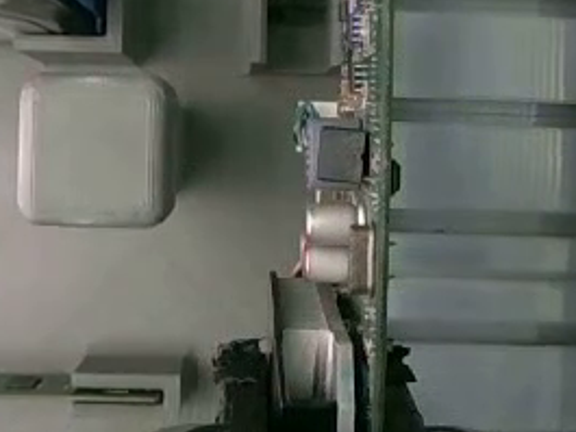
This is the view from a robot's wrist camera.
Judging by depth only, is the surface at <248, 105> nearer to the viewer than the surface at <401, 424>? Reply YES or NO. NO
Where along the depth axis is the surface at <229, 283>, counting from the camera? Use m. 0.30
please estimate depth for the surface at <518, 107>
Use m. 0.30
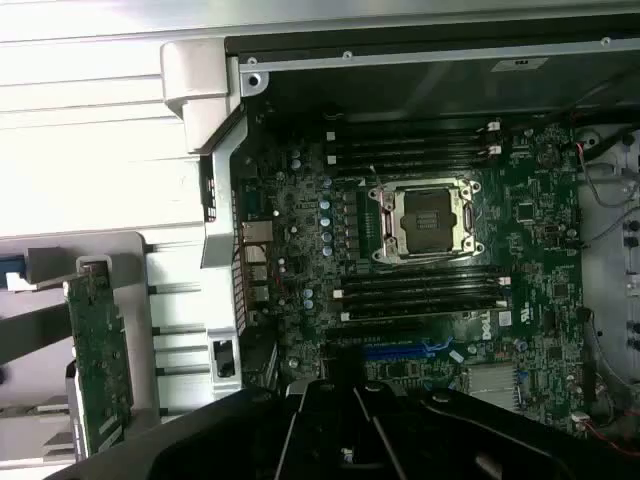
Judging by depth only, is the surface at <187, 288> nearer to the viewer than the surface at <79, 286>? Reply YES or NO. NO
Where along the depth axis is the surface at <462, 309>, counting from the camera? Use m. 0.35
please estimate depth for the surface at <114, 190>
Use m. 0.37
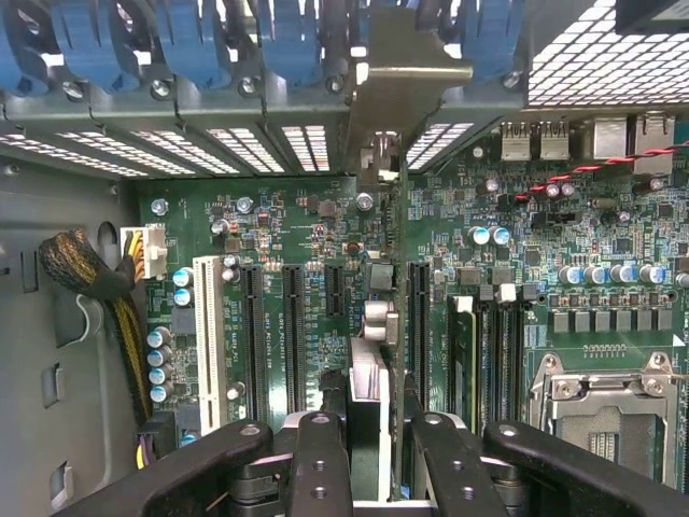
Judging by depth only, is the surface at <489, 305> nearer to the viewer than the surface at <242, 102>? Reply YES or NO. NO
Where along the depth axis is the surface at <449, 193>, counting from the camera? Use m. 0.21
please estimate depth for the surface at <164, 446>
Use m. 0.20
